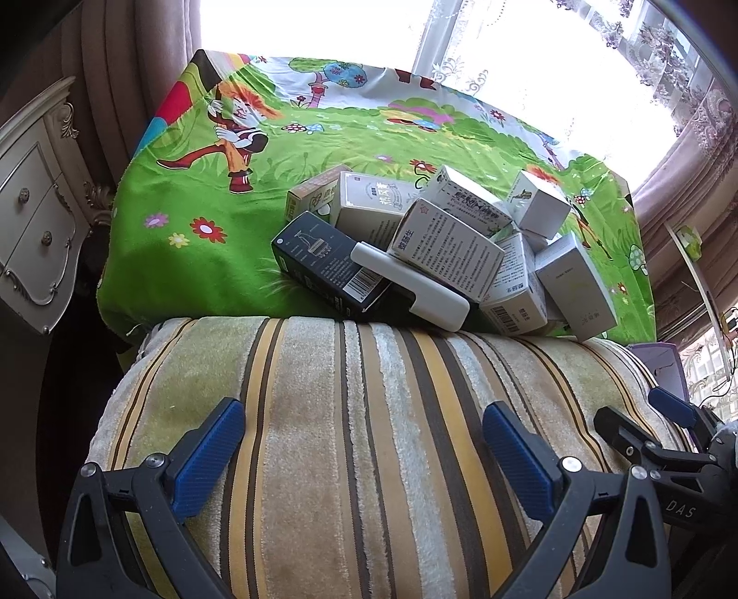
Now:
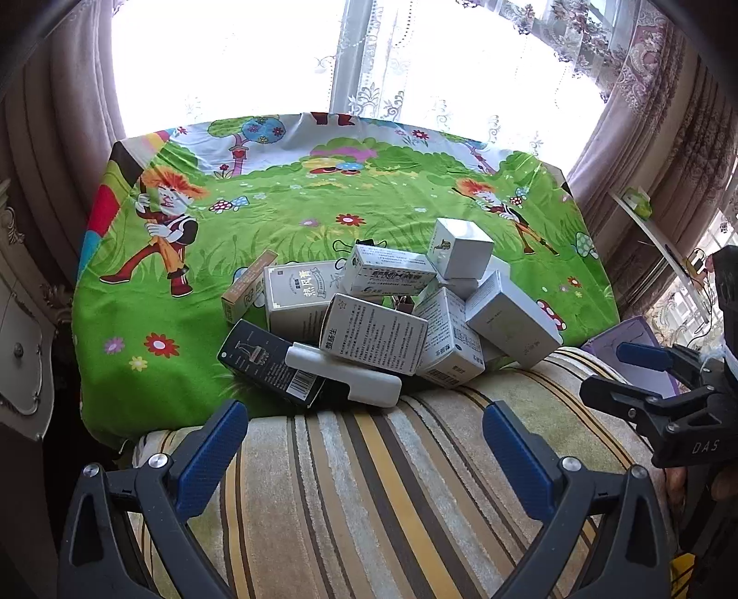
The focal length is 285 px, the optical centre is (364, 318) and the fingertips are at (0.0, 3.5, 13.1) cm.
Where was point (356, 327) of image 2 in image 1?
[434, 235]
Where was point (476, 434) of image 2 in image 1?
[535, 380]
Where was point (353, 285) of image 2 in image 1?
[433, 202]
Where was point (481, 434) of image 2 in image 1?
[539, 382]
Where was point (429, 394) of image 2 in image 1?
[487, 335]
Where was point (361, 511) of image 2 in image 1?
[413, 428]
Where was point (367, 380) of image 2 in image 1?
[435, 293]
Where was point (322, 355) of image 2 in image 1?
[391, 258]
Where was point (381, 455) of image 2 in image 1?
[440, 372]
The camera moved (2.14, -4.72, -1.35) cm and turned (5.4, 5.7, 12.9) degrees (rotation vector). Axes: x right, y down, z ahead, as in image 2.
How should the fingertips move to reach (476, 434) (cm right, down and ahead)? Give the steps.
In image 1: (535, 380)
Lens distortion: too large to triangulate
Depth ≈ 16.2 cm
Right of the camera ≈ 7.2 cm
Down from the camera ≈ 7.5 cm
From the fingertips = (right, down, depth) − fingertips = (7.2, 7.5, 16.2) − (0.0, 3.5, 13.1) = (7.2, 4.0, 3.1) cm
Between the fingers? no
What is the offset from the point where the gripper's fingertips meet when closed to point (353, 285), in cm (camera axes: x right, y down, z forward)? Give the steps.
In image 1: (433, 202)
Lens distortion: too large to triangulate
Depth ≈ 21.6 cm
Right of the camera = (x − centre x) × depth / focal length = (353 − 364) × 21.6 / 285 = -0.8 cm
Down from the camera = (y − centre y) × depth / focal length = (285 − 318) × 21.6 / 285 = -2.5 cm
From the fingertips = (right, down, depth) − fingertips = (-0.8, -2.5, 21.6) − (0.0, 3.5, 13.1) = (-0.8, -6.0, 8.5) cm
Between the fingers? no
